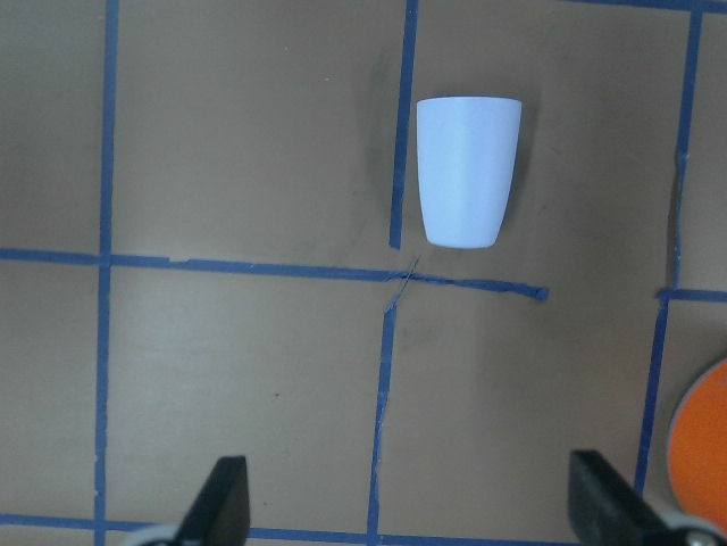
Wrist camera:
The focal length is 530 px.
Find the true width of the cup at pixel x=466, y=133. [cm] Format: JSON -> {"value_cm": 6.9}
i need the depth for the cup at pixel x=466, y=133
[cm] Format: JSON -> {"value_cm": 37.2}
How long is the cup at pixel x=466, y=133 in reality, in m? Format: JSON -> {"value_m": 0.108}
